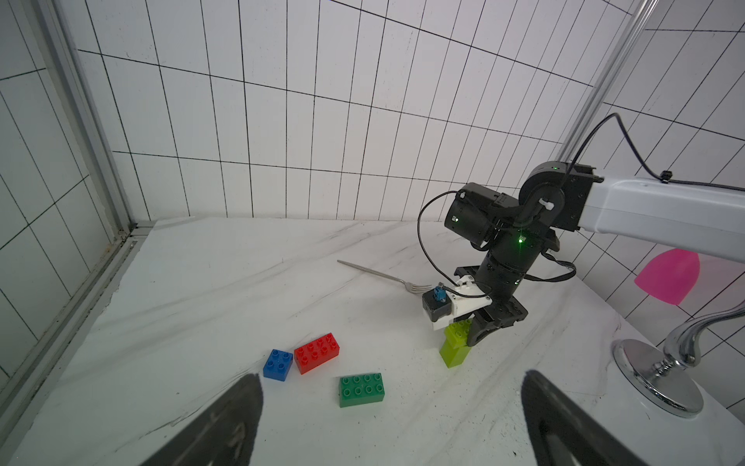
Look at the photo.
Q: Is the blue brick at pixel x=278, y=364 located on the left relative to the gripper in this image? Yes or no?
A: Yes
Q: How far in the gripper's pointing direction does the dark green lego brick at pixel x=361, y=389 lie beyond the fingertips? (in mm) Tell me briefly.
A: 173 mm along the approach axis.
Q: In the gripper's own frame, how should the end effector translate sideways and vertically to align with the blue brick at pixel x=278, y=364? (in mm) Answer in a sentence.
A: To line the gripper up with the blue brick at pixel x=278, y=364 in its own frame, it should move 151 mm to the left and 230 mm down.
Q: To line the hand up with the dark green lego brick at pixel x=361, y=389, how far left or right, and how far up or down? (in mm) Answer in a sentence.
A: Shift 34 mm to the left and 259 mm down.
